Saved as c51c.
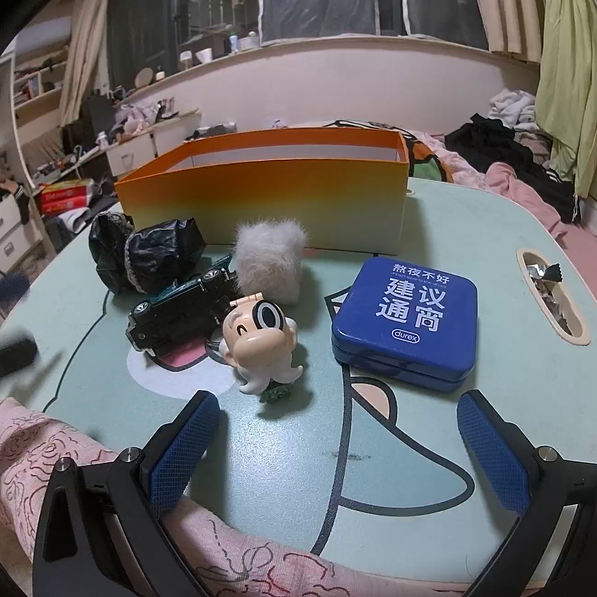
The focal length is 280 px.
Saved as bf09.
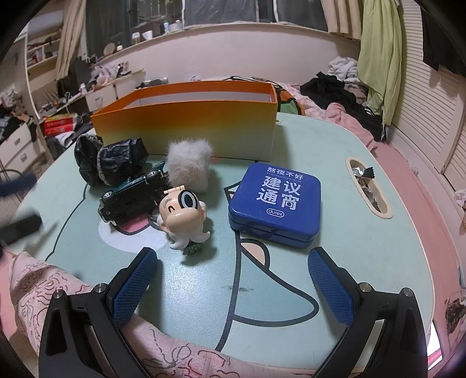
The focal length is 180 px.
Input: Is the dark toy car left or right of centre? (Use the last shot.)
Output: left
